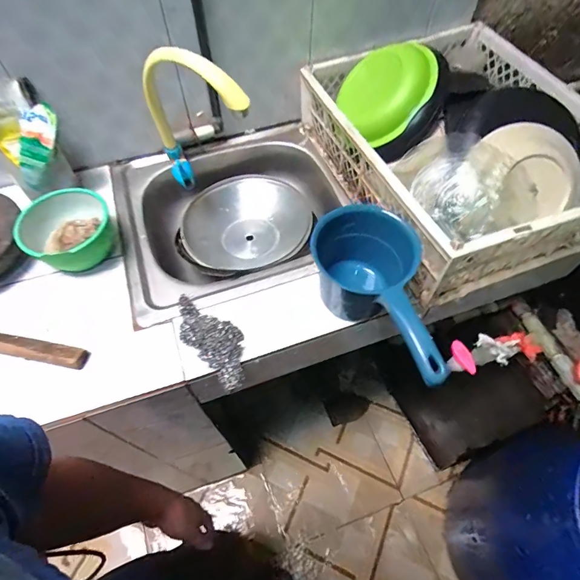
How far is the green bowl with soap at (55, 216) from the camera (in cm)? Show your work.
Edges: (13, 231), (116, 232)
Physical size ≈ 16.6 cm
Size in pixels = √((116 - 13)² + (232 - 231)²) = 103 px
Focal length ≈ 380 px
Depth = focal length × physical size / size in pixels = 380 × 16.6 / 103 = 61.2 cm
